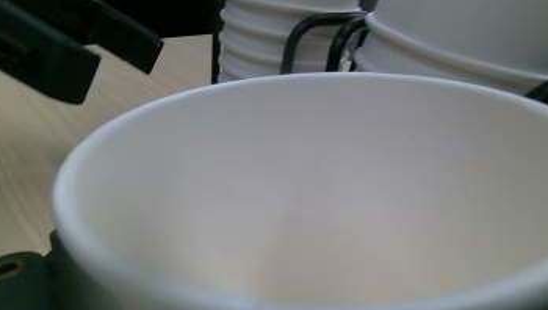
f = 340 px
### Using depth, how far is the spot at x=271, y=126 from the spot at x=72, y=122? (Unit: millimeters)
263

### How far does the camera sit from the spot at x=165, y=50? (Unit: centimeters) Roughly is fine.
49

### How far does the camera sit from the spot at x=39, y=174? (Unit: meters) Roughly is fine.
0.23

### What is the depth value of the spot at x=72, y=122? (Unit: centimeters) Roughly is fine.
29

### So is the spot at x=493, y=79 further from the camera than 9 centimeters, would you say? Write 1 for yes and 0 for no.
1

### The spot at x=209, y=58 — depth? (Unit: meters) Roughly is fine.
0.49

